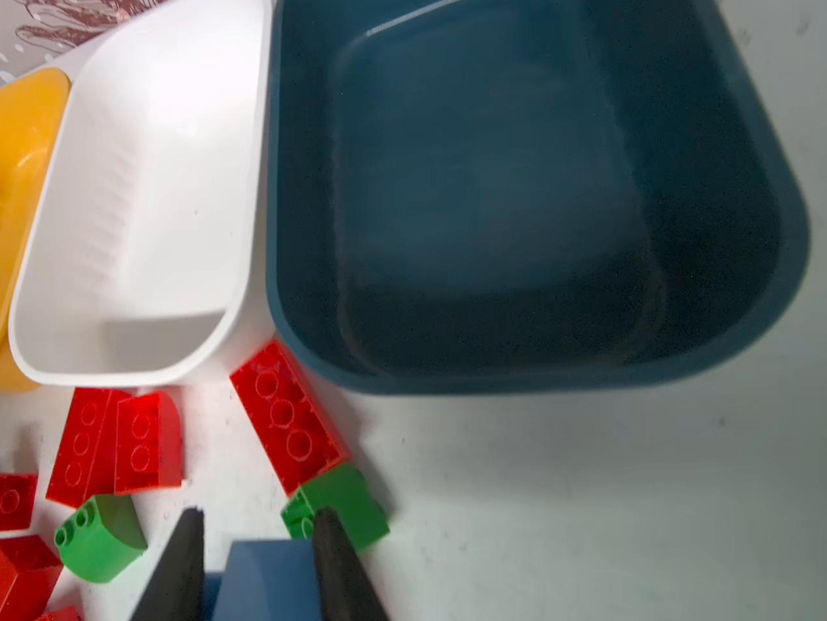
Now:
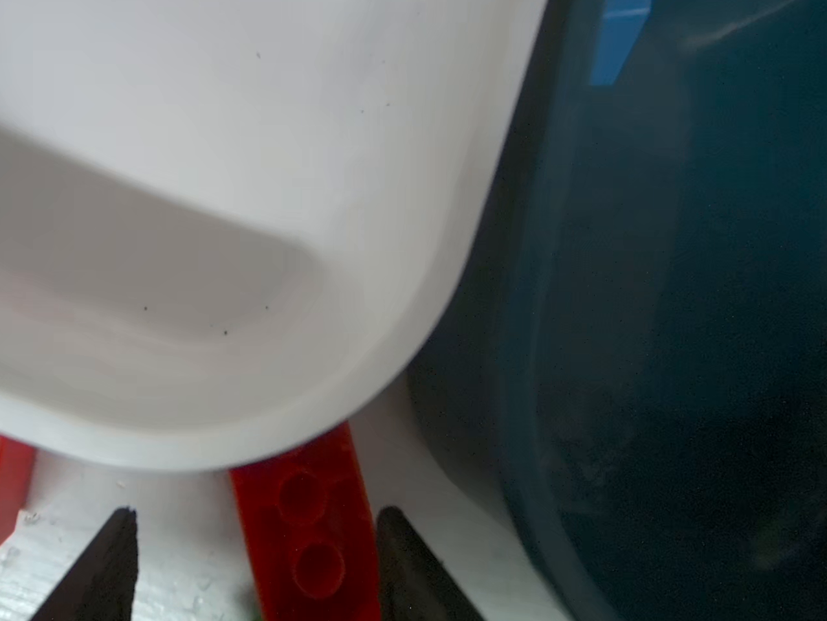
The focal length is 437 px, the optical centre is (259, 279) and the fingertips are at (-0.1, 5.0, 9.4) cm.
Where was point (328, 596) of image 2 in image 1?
[306, 458]
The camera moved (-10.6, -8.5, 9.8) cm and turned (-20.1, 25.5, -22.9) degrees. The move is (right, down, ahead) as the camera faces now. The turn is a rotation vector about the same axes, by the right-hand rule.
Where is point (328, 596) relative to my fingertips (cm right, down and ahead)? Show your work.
In image 1: (306, 458)
Lens distortion: small
With the camera's turn undone = (306, 458) rotated by (20.1, -25.5, 22.9) degrees = (68, 269)
Disparity in y = 269 − 596 = -327 px
Pixels from centre = 269 − 279 = -10 px
Depth = (focal length × move down − pixels from centre × move ahead) ÷ disparity = (437 × (-8.5) − (-10) × 9.8) ÷ (-327) = (-3714.5 − (-98)) ÷ (-327) = -3616.5 ÷ (-327) = 11.1 cm
Right of the camera ≈ 1.7 cm
Down from the camera ≈ 7.6 cm
From the fingertips = (right, down, depth) − fingertips = (1.7, 7.6, 11.1) − (-0.1, 5.0, 9.4) = (1.8, 2.6, 1.7) cm
Is that point where the fingertips would close? no
